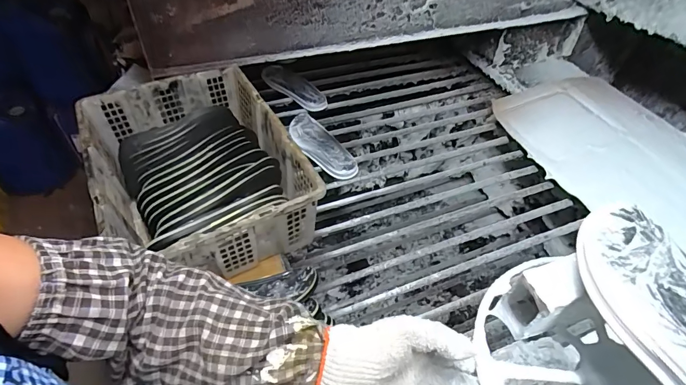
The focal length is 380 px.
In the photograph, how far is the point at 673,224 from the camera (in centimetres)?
78.7

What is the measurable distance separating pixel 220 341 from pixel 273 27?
0.803m

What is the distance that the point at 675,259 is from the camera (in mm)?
328

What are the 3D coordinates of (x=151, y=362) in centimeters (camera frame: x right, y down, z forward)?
(-17.2, 15.4, 34.6)

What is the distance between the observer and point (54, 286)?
0.276 m

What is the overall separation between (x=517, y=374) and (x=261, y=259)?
1.627ft

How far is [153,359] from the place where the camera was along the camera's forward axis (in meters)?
0.346

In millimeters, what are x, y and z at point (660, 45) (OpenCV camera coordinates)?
(1195, -552, 1444)

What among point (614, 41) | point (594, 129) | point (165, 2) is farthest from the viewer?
point (614, 41)

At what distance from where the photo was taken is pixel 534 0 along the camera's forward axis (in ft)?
3.861

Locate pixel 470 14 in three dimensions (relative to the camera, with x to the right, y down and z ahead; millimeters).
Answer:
(371, -520, 1122)

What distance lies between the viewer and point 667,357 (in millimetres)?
288

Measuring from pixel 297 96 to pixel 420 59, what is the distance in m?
0.490

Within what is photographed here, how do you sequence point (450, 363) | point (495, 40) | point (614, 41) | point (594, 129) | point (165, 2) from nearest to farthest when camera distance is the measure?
point (450, 363)
point (165, 2)
point (594, 129)
point (495, 40)
point (614, 41)

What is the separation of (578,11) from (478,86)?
0.393 metres

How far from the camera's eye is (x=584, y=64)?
4.840 ft

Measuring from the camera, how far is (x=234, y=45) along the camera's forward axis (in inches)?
35.31

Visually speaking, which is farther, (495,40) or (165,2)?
(495,40)

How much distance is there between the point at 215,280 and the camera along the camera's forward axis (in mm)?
399

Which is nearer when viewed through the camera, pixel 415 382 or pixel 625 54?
pixel 415 382

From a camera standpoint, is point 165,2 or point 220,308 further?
point 165,2

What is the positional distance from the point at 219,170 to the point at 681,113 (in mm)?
1670

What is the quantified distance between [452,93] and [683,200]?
0.687 m
